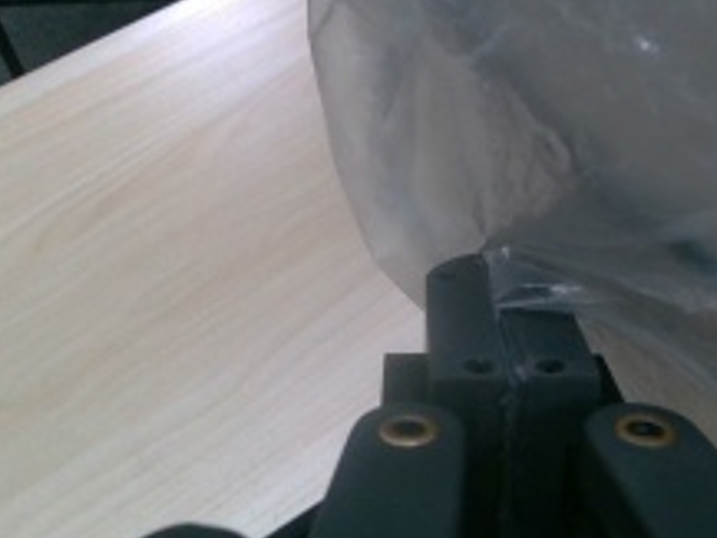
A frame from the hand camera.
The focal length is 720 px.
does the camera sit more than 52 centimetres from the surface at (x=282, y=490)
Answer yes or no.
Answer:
no
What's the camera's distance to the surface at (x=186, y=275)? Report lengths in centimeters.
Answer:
36.1 centimetres
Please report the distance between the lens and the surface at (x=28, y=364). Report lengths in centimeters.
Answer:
34.2 centimetres
